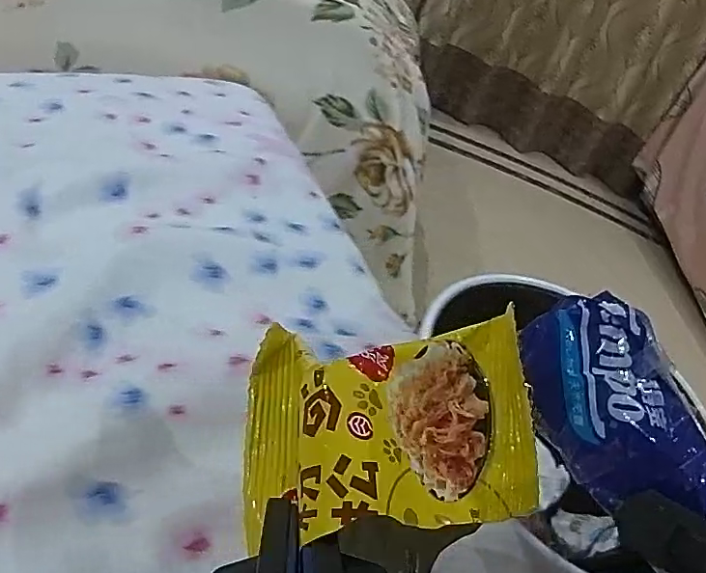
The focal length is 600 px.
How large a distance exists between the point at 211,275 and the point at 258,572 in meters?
0.150

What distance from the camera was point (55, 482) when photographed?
5.44 inches

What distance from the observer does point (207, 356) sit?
0.188 meters

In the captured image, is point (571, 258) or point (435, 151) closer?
point (571, 258)

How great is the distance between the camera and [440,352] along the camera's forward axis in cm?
12.3

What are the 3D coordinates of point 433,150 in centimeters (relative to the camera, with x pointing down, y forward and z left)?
(-40.4, 171.7, -23.8)

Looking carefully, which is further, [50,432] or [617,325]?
[617,325]

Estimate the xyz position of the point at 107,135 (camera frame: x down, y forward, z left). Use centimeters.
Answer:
(-8.0, 28.1, 12.3)

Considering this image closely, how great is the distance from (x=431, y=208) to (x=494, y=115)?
2.582ft

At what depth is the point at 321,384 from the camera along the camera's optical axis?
0.377 feet

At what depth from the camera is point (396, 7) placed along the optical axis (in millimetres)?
1156

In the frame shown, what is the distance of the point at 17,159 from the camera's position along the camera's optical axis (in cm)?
24.2

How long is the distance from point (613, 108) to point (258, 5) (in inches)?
62.17

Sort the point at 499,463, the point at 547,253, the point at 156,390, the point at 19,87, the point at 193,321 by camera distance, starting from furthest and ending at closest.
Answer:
the point at 547,253
the point at 19,87
the point at 193,321
the point at 156,390
the point at 499,463

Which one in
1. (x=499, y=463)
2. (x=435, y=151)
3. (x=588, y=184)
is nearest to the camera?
(x=499, y=463)

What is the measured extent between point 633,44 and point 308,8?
149.5 cm

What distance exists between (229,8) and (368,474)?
812 millimetres

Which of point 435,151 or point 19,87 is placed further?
point 435,151

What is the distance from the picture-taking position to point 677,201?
69.00 inches

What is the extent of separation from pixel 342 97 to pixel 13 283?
0.687 m

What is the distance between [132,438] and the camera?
0.515ft

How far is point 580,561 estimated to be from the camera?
1.013ft

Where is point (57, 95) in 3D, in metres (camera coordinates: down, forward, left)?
(-0.116, 0.302, 0.166)
